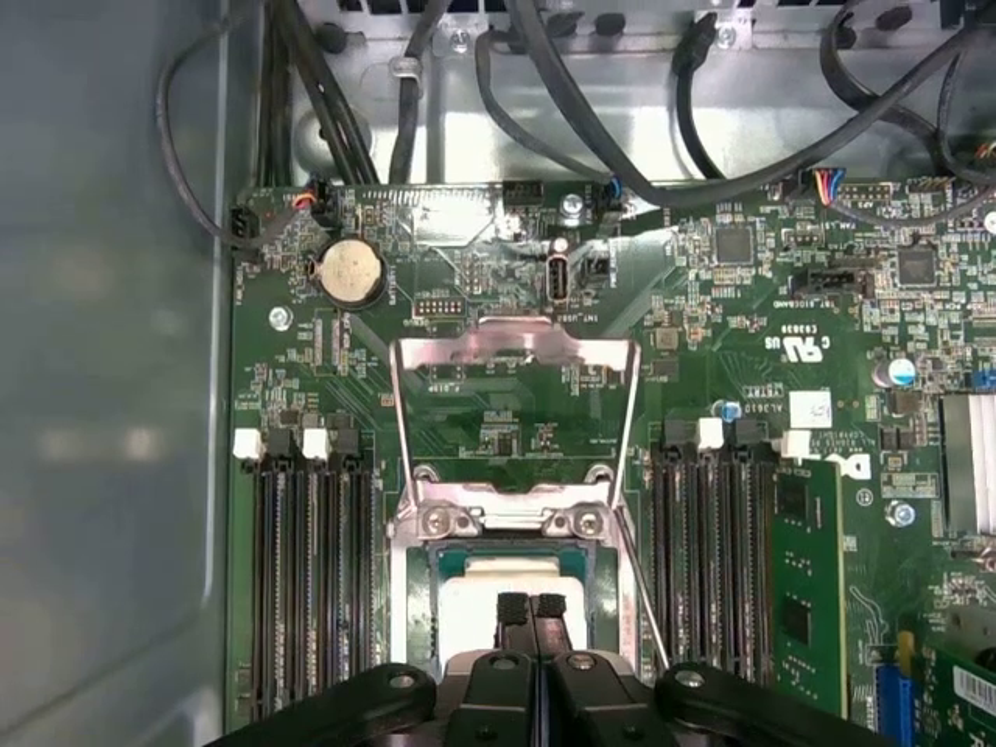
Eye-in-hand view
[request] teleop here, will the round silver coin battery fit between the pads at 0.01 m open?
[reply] nope
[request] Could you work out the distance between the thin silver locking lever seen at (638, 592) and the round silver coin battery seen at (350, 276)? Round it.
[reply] about 0.13 m
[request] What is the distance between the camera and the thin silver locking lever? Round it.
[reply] about 0.19 m
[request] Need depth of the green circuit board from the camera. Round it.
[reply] about 0.20 m
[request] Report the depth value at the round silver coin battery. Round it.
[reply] about 0.19 m
